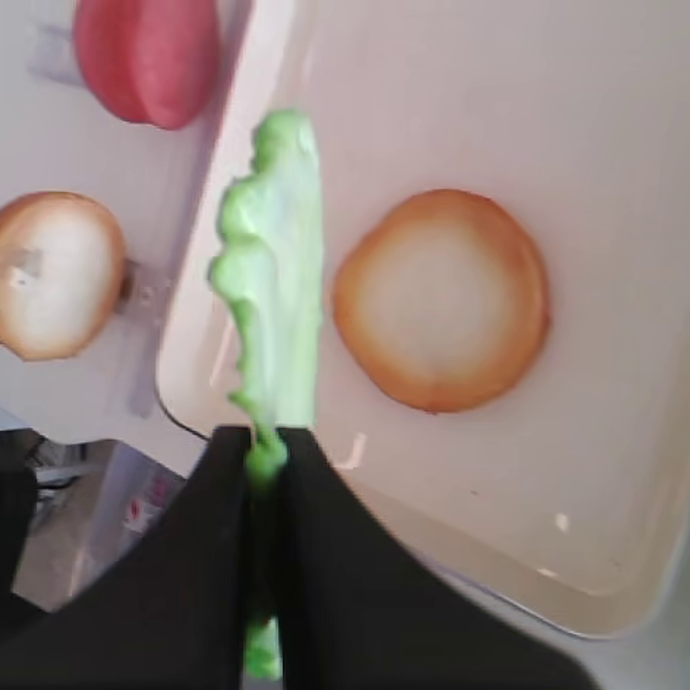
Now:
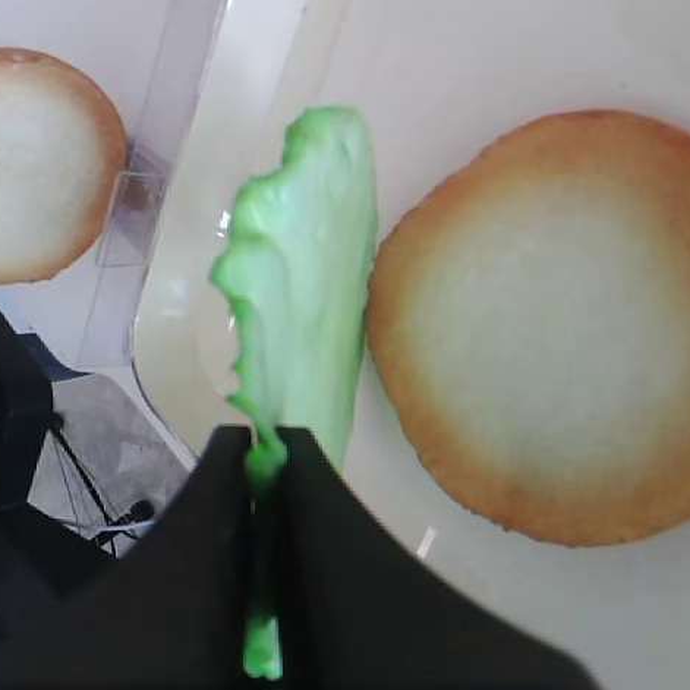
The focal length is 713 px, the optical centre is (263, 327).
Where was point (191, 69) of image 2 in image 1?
[174, 204]
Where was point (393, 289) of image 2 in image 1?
[346, 299]
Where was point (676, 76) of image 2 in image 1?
[469, 172]
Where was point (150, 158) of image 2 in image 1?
[146, 264]
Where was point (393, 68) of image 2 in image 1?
[319, 186]
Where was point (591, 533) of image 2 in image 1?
[480, 395]
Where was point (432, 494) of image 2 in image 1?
[385, 422]
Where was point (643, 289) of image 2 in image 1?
[478, 265]
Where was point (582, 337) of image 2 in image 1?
[454, 296]
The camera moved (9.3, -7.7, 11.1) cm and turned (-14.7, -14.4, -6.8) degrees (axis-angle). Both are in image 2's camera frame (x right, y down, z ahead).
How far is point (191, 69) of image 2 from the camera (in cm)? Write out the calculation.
In image 1: (174, 204)
Lens distortion: small
Corrected for the turn = (174, 204) rotated by (14.7, 14.4, 6.8) degrees = (383, 1)
Parallax in x = 383 - 191 = 192 px
Pixels from centre = 383 - 263 = 120 px
Depth = (focal length * move right - pixels from centre * move ahead) / parallax = (713 * 9.3 - 120 * 11.1) / 192 = (6630.9 - 1332) / 192 = 5298.9 / 192 = 27.6 cm
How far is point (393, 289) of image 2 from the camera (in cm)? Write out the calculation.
In image 1: (346, 299)
Lens distortion: small
Corrected for the turn = (346, 299) rotated by (14.7, 14.4, 6.8) degrees = (561, 124)
Parallax in x = 561 - 393 = 168 px
Pixels from centre = 561 - 263 = 298 px
Depth = (focal length * move right - pixels from centre * move ahead) / parallax = (713 * 9.3 - 298 * 11.1) / 168 = (6630.9 - 3307.8) / 168 = 3323.1 / 168 = 19.8 cm
